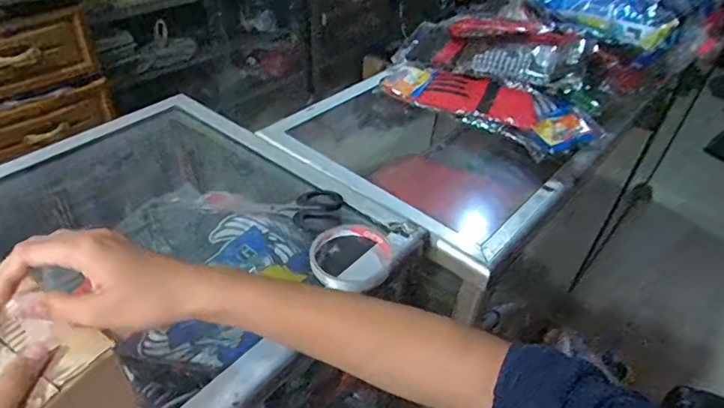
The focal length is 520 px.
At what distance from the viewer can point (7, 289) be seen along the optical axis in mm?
336

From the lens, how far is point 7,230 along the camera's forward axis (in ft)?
5.538

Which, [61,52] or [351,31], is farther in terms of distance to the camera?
[351,31]

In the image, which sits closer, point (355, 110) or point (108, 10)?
point (355, 110)

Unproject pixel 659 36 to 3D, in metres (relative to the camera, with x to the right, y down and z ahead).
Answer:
(0.487, -0.274, 0.856)

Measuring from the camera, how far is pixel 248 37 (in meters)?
2.170

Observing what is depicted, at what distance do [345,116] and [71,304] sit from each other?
0.649 metres

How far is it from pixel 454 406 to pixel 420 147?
56.5 centimetres

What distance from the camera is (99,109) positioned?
1.546m

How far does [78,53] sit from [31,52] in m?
0.115

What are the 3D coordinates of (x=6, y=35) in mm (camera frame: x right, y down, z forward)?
(-897, -425, 1321)

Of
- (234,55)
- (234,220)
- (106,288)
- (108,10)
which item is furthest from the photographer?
(234,55)

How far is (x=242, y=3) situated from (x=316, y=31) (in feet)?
1.186

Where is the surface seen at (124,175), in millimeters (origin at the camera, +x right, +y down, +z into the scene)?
(-842, -99, 1852)

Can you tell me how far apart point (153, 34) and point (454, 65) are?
1369mm

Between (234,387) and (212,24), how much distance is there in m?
1.874

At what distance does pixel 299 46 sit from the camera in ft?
7.606

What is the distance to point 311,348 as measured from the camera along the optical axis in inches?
14.47

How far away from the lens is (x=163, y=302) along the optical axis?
0.342 m

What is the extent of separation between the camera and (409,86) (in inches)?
32.69

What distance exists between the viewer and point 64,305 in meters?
0.328

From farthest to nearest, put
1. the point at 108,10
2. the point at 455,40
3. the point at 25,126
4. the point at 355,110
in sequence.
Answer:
the point at 108,10 → the point at 25,126 → the point at 355,110 → the point at 455,40

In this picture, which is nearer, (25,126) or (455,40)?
(455,40)
